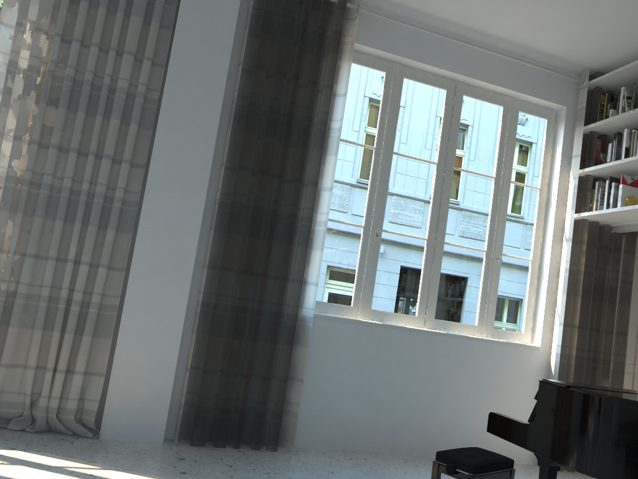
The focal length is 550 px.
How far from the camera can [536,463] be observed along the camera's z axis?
434cm

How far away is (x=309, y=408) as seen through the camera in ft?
12.5

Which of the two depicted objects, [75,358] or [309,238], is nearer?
[75,358]

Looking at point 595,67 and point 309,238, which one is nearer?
point 309,238

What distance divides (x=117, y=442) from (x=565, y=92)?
4292 mm

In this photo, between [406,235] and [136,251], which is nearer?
[136,251]

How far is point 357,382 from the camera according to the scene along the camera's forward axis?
393cm

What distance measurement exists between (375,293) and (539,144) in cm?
195

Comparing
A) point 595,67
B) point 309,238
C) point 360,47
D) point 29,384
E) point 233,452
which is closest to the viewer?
point 29,384

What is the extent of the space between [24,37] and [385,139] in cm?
249

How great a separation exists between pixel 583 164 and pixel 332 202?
218 centimetres

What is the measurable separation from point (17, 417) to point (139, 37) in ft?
8.01

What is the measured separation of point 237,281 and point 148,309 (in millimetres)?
599

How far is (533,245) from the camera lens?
457cm

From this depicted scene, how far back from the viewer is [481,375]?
13.9 ft

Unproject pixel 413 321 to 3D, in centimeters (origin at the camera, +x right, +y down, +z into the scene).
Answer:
(72, 57, 420)

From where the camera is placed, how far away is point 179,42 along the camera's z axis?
3.56 meters

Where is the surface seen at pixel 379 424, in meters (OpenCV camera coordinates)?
(0.43, 1.28, 3.97)

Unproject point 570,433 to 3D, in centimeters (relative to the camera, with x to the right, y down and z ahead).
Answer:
(95, 71, 209)

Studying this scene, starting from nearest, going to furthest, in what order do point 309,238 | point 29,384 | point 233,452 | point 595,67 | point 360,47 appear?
1. point 29,384
2. point 233,452
3. point 309,238
4. point 360,47
5. point 595,67

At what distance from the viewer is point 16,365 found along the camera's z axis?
323cm

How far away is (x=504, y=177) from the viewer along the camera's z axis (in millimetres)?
4504

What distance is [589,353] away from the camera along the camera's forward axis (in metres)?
4.50
